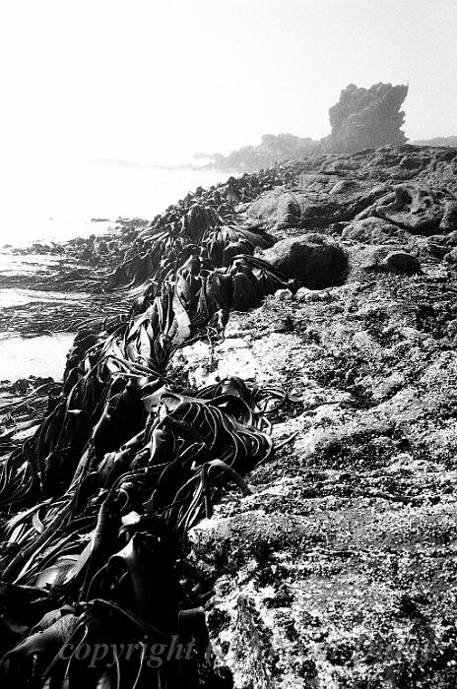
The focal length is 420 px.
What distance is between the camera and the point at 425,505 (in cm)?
134

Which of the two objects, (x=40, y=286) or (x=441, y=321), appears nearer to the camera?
(x=441, y=321)

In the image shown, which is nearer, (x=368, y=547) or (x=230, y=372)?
(x=368, y=547)

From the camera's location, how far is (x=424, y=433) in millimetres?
1694

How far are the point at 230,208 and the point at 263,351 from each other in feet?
16.3

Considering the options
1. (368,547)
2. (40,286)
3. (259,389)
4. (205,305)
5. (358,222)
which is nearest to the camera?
(368,547)

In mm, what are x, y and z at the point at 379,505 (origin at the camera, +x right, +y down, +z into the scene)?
(504, 536, 1388)

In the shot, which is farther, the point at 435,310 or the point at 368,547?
the point at 435,310

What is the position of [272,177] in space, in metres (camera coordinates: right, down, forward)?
(1.05, -4.00, 9.99)

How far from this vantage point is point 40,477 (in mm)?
2158

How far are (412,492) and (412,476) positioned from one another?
9 centimetres

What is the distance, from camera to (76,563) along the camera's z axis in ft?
4.79

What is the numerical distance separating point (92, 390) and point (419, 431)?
1.91 metres

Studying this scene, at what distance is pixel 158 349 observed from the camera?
3.14 m

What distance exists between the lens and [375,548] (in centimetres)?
124

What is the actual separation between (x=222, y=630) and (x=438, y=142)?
1374 inches

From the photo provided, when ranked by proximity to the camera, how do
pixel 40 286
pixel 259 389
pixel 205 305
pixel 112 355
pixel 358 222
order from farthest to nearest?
pixel 40 286, pixel 358 222, pixel 205 305, pixel 112 355, pixel 259 389

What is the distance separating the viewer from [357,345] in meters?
2.42

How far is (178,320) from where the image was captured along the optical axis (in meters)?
3.43

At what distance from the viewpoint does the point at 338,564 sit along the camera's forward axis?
4.00 ft

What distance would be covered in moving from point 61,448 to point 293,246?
8.34ft

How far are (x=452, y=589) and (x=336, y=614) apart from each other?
30cm

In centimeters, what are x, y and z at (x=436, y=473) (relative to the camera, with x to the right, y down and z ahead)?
(74, 46, 149)
